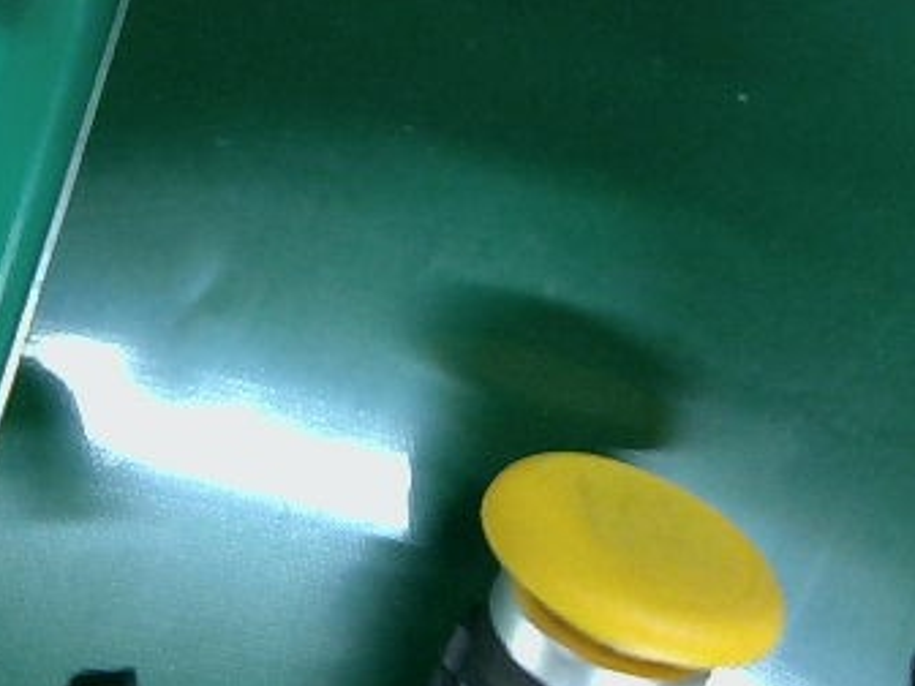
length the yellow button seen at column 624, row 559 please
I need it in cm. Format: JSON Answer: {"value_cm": 3.8}
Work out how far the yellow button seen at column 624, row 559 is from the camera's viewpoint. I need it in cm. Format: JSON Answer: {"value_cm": 15.2}
